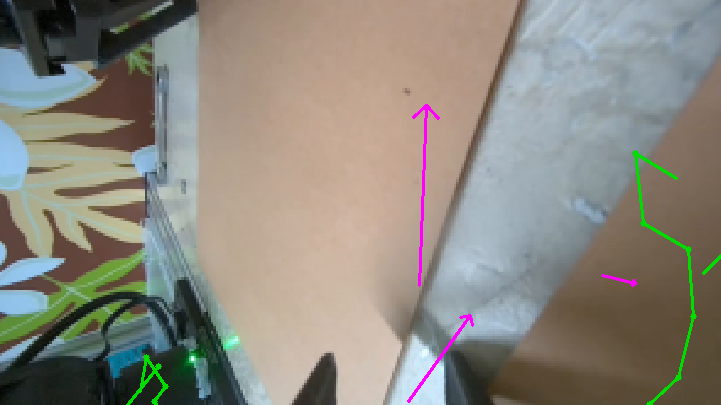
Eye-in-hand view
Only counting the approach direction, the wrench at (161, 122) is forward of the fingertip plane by 27.1cm.
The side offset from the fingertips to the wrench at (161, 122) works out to 26.3cm to the left.
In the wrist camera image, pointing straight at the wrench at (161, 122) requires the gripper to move up.
